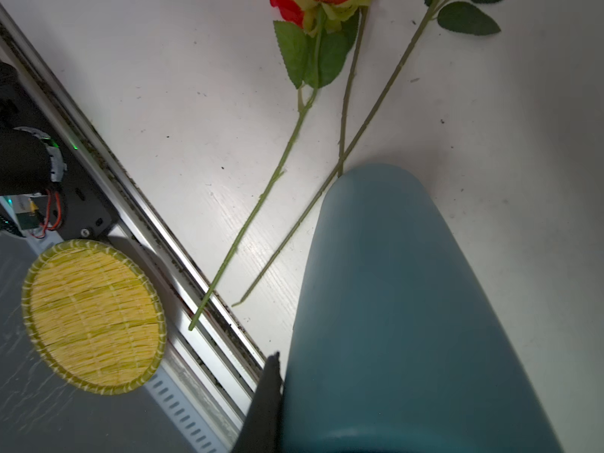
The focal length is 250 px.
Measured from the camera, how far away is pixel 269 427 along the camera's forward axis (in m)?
0.06

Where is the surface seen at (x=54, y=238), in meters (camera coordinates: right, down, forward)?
(-0.297, 0.014, 0.291)

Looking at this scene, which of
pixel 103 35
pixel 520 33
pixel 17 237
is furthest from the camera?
pixel 17 237

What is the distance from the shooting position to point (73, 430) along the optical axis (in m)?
0.35

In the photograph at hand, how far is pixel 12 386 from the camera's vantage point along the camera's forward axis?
0.34 meters

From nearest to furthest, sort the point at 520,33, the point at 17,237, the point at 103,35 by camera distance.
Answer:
1. the point at 520,33
2. the point at 103,35
3. the point at 17,237

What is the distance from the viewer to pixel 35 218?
28.6 cm

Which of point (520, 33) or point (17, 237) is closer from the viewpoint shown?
point (520, 33)

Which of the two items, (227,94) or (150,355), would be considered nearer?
(227,94)

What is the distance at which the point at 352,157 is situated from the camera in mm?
254

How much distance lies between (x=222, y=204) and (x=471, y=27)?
0.28 metres

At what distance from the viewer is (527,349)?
277 mm

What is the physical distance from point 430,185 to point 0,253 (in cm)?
51.0

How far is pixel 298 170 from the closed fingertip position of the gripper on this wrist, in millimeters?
195

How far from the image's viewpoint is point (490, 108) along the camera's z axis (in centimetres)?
23.7

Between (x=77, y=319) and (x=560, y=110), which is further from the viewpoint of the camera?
(x=77, y=319)

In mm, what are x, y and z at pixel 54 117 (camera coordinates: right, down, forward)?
(-272, -112, 265)

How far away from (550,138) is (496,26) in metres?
0.10

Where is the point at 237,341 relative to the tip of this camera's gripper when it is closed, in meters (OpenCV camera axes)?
(-0.078, 0.086, 0.225)

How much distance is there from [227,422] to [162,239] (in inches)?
9.28

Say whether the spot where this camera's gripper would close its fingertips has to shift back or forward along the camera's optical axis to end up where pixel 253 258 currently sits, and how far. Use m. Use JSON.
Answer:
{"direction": "forward", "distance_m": 0.187}

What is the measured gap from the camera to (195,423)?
13.05 inches

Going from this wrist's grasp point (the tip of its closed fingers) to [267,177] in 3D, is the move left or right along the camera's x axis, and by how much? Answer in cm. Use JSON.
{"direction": "left", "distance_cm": 3.2}

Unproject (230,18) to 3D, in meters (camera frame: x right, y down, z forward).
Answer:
(-0.069, -0.187, 0.238)

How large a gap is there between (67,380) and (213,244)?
24.3 centimetres

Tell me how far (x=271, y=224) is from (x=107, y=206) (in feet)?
0.62

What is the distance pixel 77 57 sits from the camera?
0.26m
